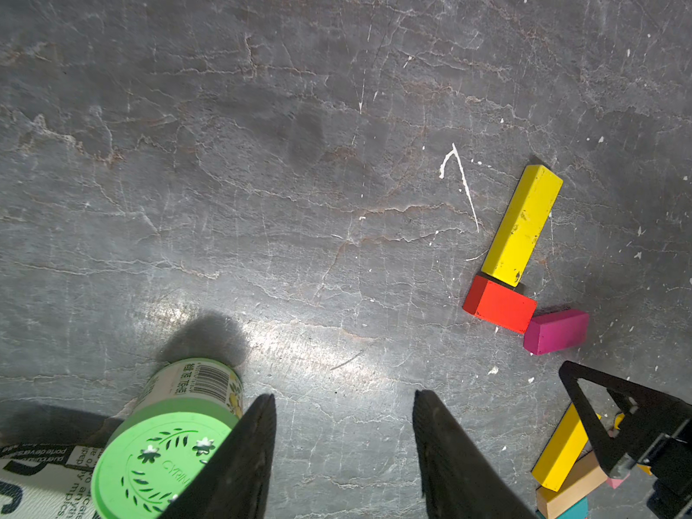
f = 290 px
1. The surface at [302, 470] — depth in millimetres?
I'd estimate 230 mm.
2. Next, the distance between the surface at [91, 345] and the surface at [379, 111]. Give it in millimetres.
Around 219 mm.
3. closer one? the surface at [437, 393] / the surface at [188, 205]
It looks like the surface at [188, 205] is nearer.
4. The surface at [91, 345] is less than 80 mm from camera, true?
No
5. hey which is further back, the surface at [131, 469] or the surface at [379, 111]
The surface at [379, 111] is further away.
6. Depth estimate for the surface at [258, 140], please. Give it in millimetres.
Estimated at 172 mm.
